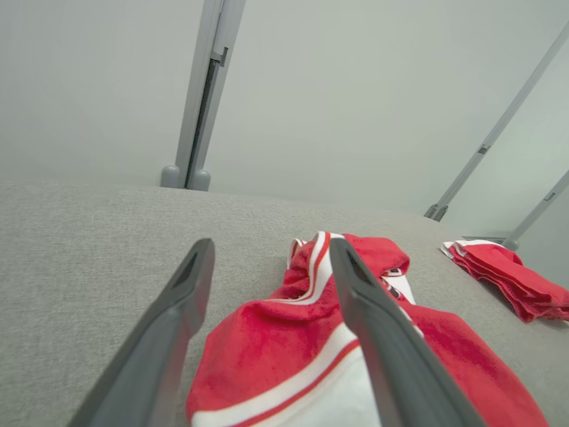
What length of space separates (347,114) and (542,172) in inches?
40.37

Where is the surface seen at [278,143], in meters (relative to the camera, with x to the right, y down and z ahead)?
(-0.014, -0.176, 0.743)

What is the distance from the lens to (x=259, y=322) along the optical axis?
0.480 ft

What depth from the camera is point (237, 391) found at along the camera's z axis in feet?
0.388

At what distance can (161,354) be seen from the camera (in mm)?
64

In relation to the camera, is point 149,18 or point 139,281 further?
point 149,18

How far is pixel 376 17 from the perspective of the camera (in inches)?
25.65

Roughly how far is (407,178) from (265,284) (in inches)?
36.06

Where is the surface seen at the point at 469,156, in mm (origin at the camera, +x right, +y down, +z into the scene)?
(696, -213, 1100)

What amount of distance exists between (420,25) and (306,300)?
806 millimetres

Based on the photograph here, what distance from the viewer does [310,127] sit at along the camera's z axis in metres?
0.750

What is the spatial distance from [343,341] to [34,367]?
0.161 metres

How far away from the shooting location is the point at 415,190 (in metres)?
1.086

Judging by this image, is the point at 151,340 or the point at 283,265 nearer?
the point at 151,340

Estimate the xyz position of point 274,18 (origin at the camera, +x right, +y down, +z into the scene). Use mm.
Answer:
(-19, -381, 573)

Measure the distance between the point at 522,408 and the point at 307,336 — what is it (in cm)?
13.6

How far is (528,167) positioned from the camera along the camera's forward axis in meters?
1.223

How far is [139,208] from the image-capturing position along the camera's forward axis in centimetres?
29.3

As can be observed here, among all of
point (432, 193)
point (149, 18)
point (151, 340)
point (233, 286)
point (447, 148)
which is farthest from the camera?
point (432, 193)

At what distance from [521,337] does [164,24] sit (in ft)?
2.339

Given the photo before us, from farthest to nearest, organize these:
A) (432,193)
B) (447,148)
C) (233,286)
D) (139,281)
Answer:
(432,193) → (447,148) → (233,286) → (139,281)

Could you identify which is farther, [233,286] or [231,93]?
[231,93]

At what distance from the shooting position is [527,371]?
0.290 meters
